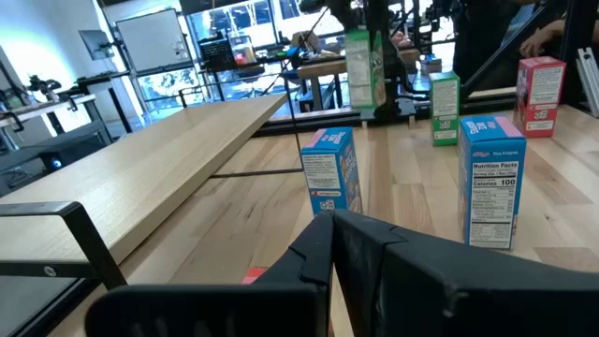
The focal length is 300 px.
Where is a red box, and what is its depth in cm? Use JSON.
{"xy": [541, 70], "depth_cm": 46.8}
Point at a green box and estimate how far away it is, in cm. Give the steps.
Position in the image: (444, 80)
Endpoints: (444, 72), (446, 144)
Apparent size = √((446 − 444)² + (144 − 72)²) = 72 px
Actual size ≈ 12.6 cm
Distance = focal length × actual size / apparent size = 300 × 12.6 / 72 = 52.5 cm
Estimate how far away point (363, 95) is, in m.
0.494
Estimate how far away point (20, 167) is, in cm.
275.8
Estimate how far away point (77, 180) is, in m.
0.289
